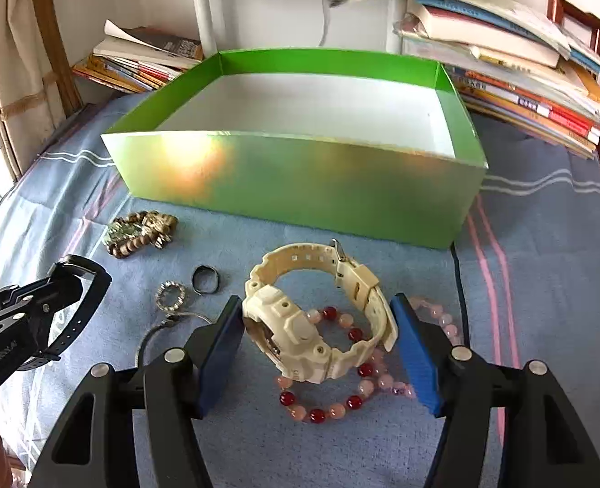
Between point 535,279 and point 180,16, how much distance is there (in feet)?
2.39

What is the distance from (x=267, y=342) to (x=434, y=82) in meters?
0.31

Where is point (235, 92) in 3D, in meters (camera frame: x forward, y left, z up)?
(0.324, 0.089, 0.198)

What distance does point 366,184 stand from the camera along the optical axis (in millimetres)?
149

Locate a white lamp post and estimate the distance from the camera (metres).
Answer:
[203, 11], 0.358 metres

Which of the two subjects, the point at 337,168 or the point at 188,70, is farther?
the point at 188,70

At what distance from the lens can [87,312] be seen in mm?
132

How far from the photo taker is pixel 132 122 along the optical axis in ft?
0.68

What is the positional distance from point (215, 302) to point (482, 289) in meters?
0.17

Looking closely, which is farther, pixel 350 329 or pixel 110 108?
pixel 110 108

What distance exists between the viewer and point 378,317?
11.2 cm

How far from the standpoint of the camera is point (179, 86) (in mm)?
250

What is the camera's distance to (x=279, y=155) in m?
0.15

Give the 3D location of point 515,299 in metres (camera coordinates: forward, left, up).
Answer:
(0.142, -0.141, -0.039)

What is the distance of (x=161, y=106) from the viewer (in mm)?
235

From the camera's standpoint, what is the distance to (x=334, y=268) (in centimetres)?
13.5

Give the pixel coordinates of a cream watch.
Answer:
[319, 319]

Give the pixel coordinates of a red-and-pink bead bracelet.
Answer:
[351, 401]

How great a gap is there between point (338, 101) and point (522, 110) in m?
0.25

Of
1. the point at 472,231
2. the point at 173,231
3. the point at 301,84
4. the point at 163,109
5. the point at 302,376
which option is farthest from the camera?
the point at 301,84
